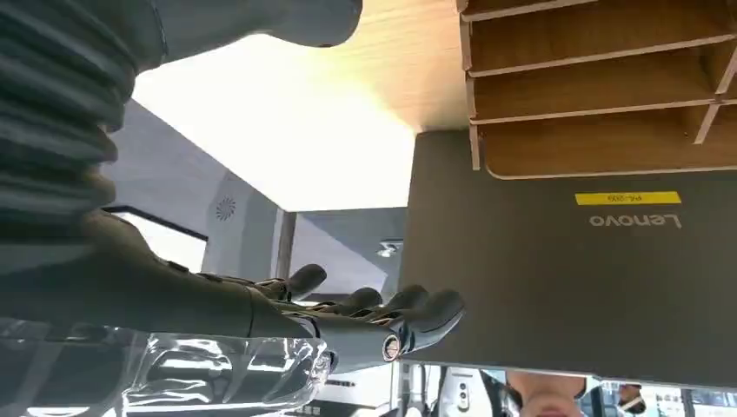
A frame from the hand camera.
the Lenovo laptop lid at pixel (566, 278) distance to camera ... 26.9 cm
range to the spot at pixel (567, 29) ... 16.5 cm
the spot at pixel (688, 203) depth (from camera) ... 28.7 cm
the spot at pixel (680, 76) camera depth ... 16.7 cm
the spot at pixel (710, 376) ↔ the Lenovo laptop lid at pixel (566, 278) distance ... 9.0 cm
